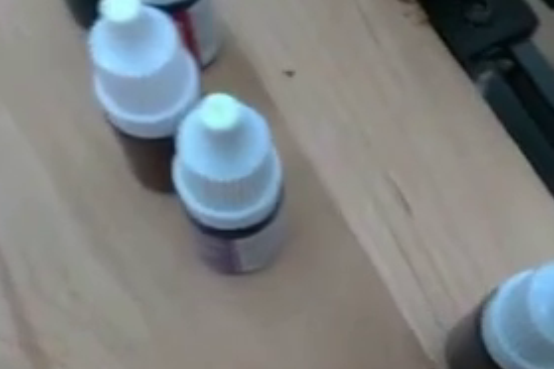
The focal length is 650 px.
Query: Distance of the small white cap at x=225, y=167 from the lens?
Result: It's roughly 0.097 meters from the lens.
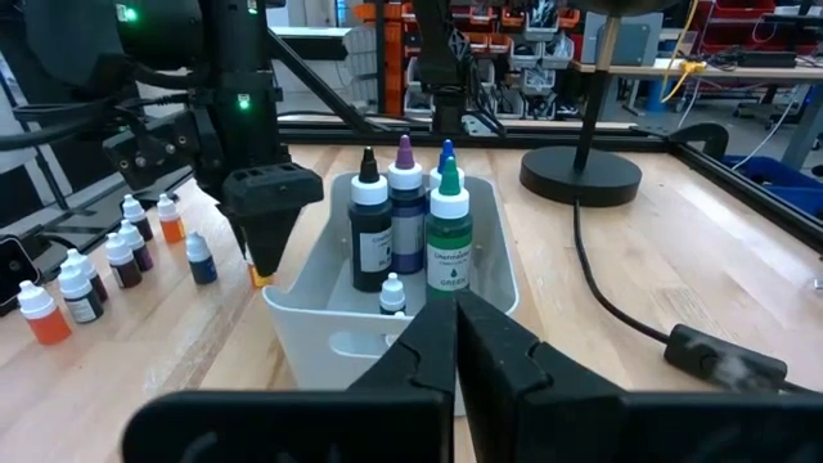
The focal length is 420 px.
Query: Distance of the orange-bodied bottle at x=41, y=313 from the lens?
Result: It's roughly 0.289 meters from the lens.
